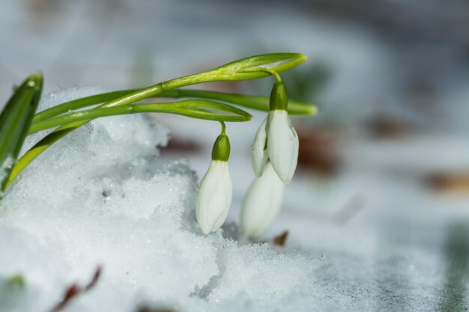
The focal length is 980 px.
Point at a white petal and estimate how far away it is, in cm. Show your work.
Location: (261, 203)
Endpoints: (249, 236), (273, 168)
Span in pixels = √((273 - 249)² + (236 - 168)²) = 72 px
Physical span ≈ 1.9 cm
Depth = focal length · physical span / span in pixels = 980 · 1.9 / 72 = 25.9 cm
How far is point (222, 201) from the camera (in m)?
0.233
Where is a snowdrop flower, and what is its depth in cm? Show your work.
Location: (215, 188)
Endpoints: (207, 233), (224, 125)
Span in pixels = √((224 - 207)² + (233 - 125)²) = 109 px
Physical span ≈ 2.6 cm
Depth = focal length · physical span / span in pixels = 980 · 2.6 / 109 = 23.4 cm
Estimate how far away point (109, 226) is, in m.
0.224
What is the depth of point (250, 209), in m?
0.260
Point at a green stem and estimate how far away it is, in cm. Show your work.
Location: (169, 84)
Endpoints: (12, 170), (304, 55)
Span in pixels = √((304 - 12)² + (170 - 55)²) = 314 px
Physical span ≈ 7.6 cm
Depth = focal length · physical span / span in pixels = 980 · 7.6 / 314 = 23.7 cm
